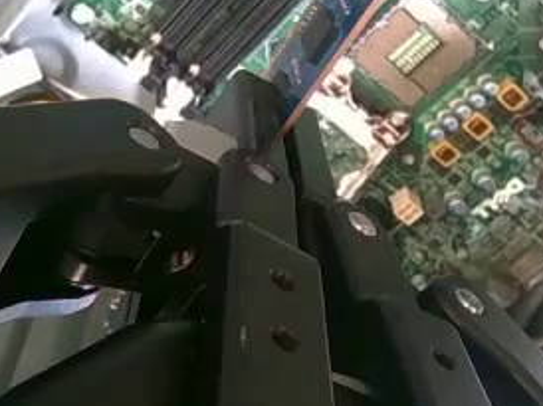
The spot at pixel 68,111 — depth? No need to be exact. Roughly 0.10m.
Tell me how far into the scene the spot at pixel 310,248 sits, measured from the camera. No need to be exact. 0.12m, roughly.
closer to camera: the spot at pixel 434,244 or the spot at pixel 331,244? Looks like the spot at pixel 331,244.
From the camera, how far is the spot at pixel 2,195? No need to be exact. I'd say 0.09m.
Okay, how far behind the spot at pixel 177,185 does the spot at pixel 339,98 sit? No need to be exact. Roughly 0.21m farther from the camera.
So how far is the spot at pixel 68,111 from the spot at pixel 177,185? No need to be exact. roughly 0.02m
